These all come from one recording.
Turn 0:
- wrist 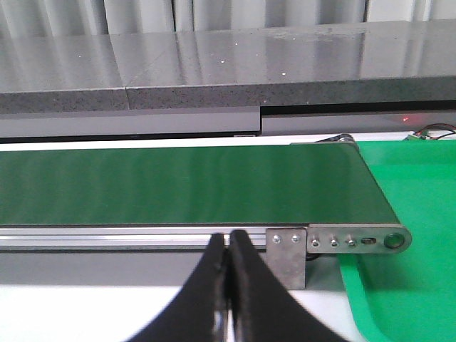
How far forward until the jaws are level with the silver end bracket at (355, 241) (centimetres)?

15 centimetres.

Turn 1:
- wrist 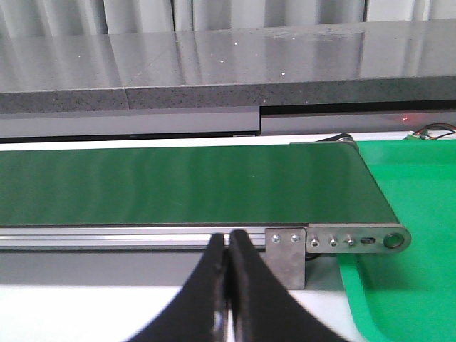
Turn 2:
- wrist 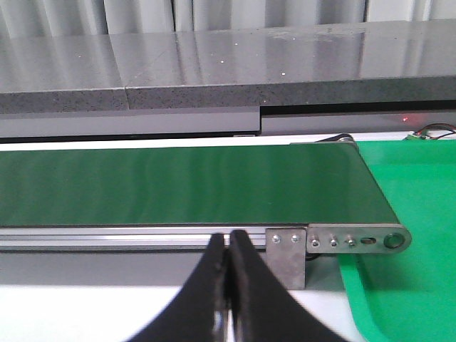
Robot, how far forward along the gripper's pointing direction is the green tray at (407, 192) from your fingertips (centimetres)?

30 centimetres.

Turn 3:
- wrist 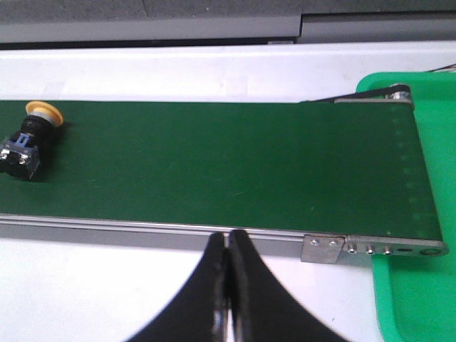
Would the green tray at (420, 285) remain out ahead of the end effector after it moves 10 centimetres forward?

Yes.

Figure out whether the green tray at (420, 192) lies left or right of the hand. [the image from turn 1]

Right.

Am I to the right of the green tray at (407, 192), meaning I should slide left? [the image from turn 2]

No.

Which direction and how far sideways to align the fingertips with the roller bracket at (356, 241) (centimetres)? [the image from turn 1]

Right: 10 centimetres.

